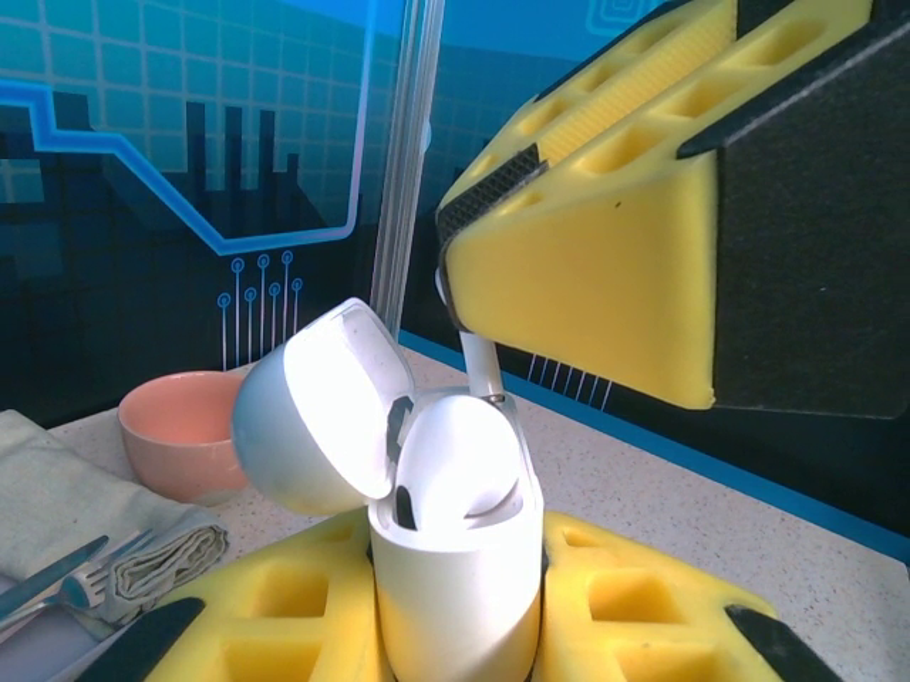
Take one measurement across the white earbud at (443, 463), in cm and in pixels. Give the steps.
Real span ≈ 1.5 cm
Edge pixels: (398, 463), (519, 463)
Span in pixels = 519 - 398 = 121 px
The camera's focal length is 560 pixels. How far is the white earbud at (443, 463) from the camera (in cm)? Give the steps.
Depth = focal length * real span / span in pixels = 560 * 1.5 / 121 = 6.9 cm
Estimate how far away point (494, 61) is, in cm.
70.1
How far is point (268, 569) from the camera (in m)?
0.068
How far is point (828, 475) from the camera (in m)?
0.609
